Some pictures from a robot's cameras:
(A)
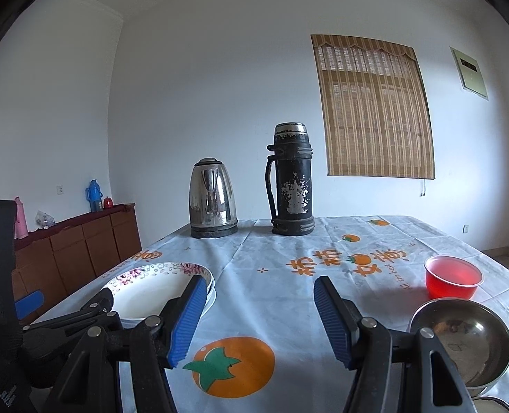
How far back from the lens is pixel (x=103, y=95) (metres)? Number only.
2.05

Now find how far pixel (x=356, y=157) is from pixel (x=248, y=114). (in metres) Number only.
1.07

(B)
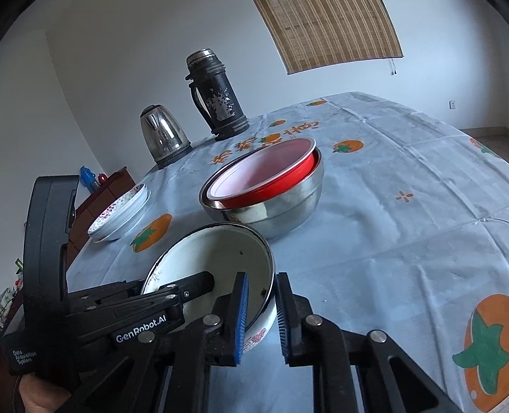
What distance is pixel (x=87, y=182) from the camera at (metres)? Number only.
2.06

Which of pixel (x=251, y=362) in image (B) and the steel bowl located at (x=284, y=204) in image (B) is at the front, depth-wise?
pixel (x=251, y=362) in image (B)

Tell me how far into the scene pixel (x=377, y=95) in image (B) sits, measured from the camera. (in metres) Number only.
1.57

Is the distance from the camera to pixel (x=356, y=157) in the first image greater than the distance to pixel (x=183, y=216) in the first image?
Nope

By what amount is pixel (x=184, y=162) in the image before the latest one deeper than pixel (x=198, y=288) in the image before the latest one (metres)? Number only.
1.95

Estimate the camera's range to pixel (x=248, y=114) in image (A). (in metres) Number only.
1.85

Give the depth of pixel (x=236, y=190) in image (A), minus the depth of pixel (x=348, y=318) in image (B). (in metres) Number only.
1.87

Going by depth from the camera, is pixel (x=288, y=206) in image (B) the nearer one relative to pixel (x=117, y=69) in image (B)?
Yep

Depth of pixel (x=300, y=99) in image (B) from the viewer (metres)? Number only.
1.74

